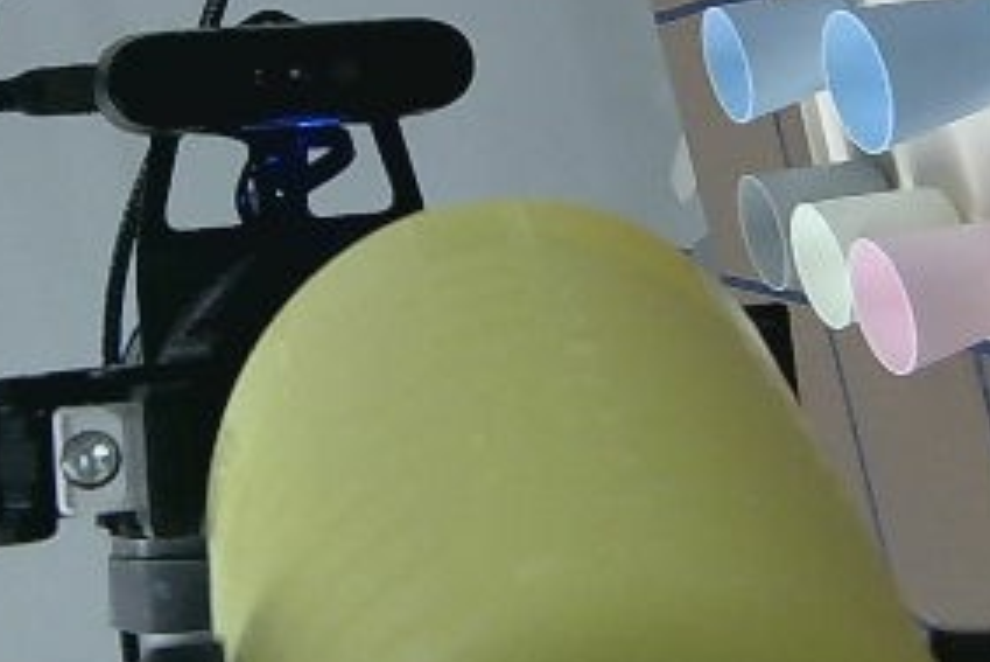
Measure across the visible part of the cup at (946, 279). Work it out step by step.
Actual size ≈ 6.4 cm
Edge pixels: (938, 229), (958, 346)
Apparent size = √((958 - 938)² + (346 - 229)²) = 119 px
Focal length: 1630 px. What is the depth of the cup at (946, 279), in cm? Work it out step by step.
Distance = focal length · actual size / apparent size = 1630 · 6.4 / 119 = 87.7 cm
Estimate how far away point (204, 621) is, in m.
0.278
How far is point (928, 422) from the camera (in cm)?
108.5
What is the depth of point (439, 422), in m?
0.143
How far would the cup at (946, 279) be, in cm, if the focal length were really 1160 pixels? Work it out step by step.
Distance = focal length · actual size / apparent size = 1160 · 6.4 / 119 = 62.4 cm
